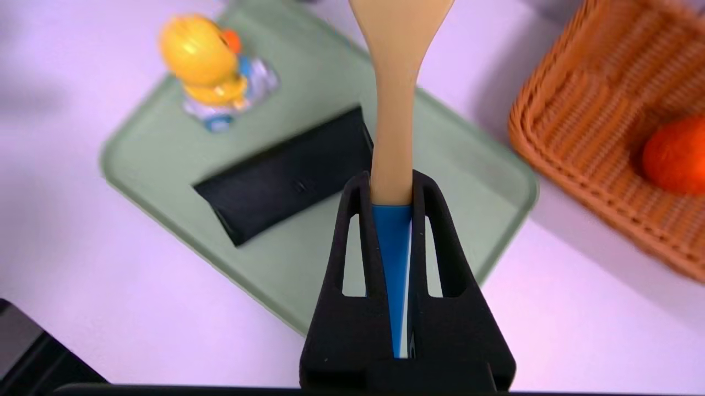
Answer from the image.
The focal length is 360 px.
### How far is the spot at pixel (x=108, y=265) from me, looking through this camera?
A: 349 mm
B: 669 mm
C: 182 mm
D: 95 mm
A

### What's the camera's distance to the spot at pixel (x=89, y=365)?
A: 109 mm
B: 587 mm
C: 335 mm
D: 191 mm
C

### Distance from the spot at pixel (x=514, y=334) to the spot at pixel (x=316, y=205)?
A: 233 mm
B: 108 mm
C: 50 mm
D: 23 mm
A

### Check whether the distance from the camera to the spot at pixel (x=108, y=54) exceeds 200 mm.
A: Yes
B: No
A

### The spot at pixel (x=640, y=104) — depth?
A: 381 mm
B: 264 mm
A

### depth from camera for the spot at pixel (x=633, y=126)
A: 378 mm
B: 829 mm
A

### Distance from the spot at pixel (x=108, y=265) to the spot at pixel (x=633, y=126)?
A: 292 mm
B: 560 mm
B

